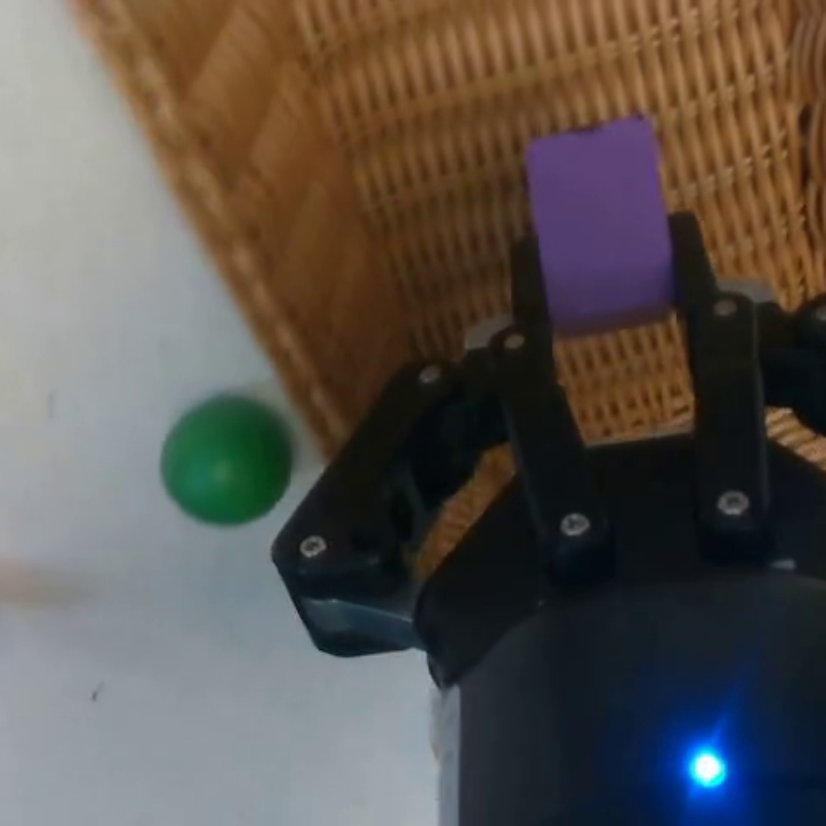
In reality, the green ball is 4 cm wide.
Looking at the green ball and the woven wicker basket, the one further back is the green ball.
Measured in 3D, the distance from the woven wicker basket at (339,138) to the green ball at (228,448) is 11 cm.
